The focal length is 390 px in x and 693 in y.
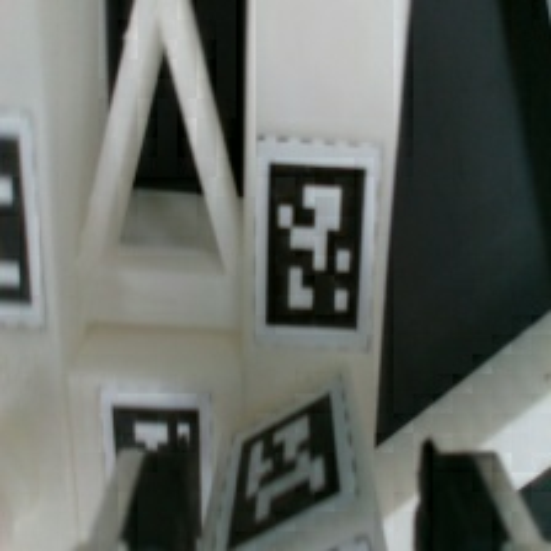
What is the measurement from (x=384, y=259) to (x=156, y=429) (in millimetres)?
55

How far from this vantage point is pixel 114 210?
0.310ft

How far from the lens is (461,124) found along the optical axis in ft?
0.57

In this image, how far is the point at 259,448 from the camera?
0.276 feet

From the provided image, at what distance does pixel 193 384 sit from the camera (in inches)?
3.49

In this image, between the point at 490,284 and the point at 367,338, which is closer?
the point at 367,338

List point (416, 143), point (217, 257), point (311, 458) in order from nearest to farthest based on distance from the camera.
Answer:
point (311, 458) → point (217, 257) → point (416, 143)

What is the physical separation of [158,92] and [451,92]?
12.9cm

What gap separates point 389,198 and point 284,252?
0.077 ft

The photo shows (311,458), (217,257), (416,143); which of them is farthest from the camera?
(416,143)

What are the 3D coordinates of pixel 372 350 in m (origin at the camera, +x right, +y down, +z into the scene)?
(0.021, 0.010, 0.088)

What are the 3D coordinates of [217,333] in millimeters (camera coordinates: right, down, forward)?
(-15, 9, 96)

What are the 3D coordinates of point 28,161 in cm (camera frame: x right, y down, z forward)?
(-5.3, -1.3, 8.2)

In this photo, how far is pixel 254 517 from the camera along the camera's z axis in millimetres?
74

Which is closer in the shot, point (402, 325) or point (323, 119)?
point (323, 119)

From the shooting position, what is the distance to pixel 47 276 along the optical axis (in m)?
0.09

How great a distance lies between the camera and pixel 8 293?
8.7 cm

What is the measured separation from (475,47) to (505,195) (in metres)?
0.04

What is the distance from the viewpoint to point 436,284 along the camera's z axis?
0.19 meters

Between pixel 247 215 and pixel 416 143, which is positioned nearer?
pixel 247 215

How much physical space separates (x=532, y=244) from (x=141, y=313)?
17.8 cm

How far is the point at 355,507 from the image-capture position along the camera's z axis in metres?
0.07
